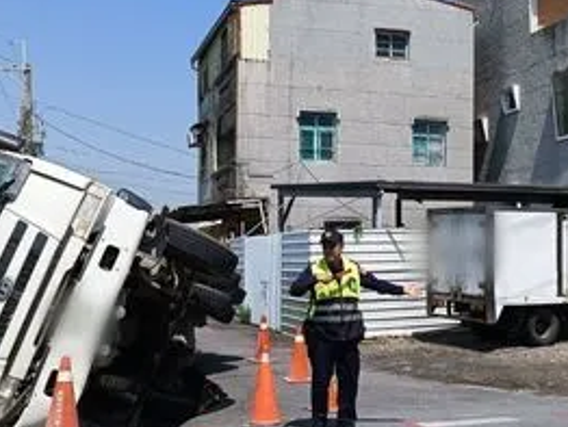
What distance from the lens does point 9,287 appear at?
33.6 ft

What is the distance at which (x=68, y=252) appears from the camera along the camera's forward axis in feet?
34.3

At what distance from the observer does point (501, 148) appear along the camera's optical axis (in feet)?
123

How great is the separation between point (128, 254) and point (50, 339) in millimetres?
1067

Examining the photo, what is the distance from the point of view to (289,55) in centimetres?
3547

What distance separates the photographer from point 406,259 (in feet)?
73.8

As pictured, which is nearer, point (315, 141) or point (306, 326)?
point (306, 326)

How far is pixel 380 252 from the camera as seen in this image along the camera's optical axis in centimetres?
2235

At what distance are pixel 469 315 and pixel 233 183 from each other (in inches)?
640

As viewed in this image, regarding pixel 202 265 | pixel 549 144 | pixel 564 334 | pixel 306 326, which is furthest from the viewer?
pixel 549 144

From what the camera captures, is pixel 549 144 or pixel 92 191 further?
pixel 549 144

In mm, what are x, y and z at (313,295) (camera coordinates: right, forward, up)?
(265, 10214, -741)

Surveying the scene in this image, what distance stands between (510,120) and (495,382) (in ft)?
69.7

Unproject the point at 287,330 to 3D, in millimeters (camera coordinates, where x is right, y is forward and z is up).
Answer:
(76, 24906, -2566)

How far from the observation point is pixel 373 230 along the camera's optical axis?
2243cm

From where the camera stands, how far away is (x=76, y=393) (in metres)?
10.6

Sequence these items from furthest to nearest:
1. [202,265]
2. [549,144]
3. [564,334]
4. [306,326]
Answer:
[549,144] → [564,334] → [202,265] → [306,326]

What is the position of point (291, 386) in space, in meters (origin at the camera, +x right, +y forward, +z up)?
(0.11, 15.43, -2.35)

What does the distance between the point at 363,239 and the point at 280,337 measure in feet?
10.5

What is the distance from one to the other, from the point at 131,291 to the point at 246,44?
78.5 ft

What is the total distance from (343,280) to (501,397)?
211 inches

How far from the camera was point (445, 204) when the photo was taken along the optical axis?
34.0 meters

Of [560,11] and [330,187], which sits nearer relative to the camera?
[330,187]
